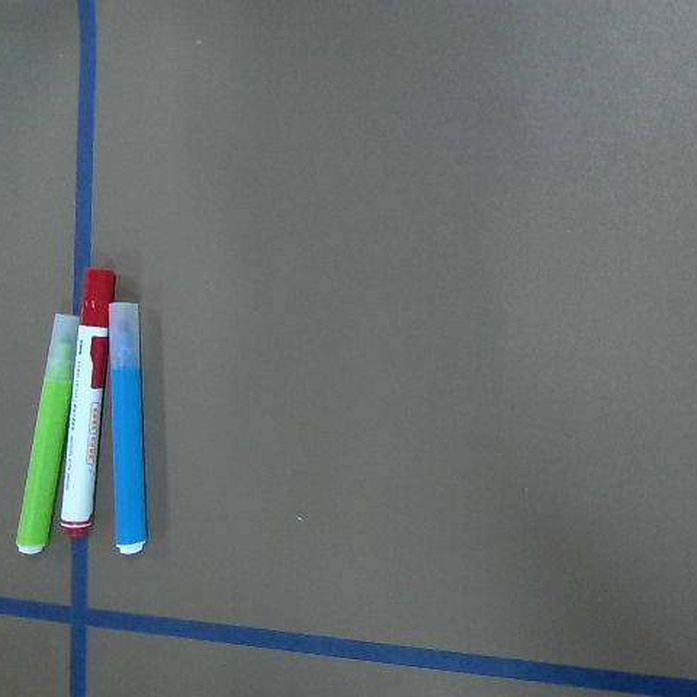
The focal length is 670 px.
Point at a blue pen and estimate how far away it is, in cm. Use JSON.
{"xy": [124, 312], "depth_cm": 35.5}
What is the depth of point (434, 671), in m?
0.334
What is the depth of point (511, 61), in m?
0.325
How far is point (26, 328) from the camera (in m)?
0.378
